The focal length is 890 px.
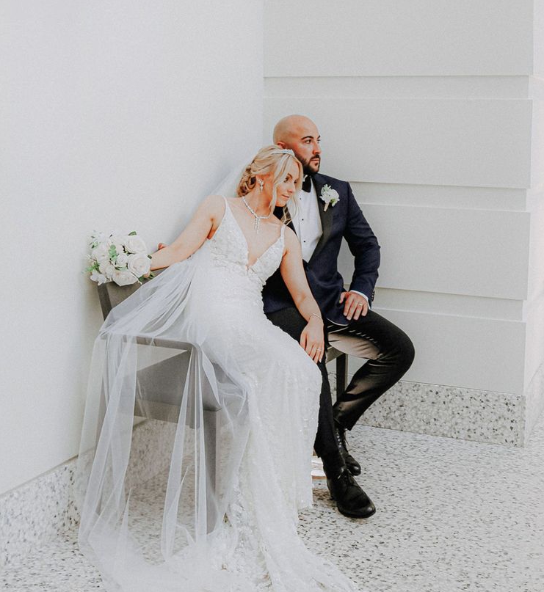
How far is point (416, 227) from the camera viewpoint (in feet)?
12.8

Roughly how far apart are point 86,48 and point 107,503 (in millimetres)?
1402

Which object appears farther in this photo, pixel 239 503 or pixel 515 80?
pixel 515 80

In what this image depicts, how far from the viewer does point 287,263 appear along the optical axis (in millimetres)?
3342

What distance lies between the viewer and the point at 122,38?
116 inches

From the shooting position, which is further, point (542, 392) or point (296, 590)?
point (542, 392)

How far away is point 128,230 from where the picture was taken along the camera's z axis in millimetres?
3053

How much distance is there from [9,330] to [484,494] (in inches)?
72.1

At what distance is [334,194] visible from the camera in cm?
370

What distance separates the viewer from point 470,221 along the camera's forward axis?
383 centimetres

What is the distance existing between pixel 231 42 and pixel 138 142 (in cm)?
91

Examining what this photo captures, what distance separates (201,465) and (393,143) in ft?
6.28

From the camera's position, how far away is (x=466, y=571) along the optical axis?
2.65 metres

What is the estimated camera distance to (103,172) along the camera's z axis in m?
2.89

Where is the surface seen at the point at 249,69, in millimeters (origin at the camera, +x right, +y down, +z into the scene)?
(-98, -1008, 3964)

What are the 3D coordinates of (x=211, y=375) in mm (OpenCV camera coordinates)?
(-186, 242, 2701)

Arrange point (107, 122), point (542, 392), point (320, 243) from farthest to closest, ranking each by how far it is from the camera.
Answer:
point (542, 392)
point (320, 243)
point (107, 122)

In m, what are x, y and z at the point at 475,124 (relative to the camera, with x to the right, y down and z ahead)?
(0.86, -0.72, 3.78)

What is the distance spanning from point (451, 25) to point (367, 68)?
40 centimetres

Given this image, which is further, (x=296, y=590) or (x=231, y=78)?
(x=231, y=78)

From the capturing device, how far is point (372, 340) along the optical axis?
145 inches

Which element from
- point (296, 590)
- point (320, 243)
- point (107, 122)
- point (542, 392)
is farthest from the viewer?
point (542, 392)

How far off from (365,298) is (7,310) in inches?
64.1
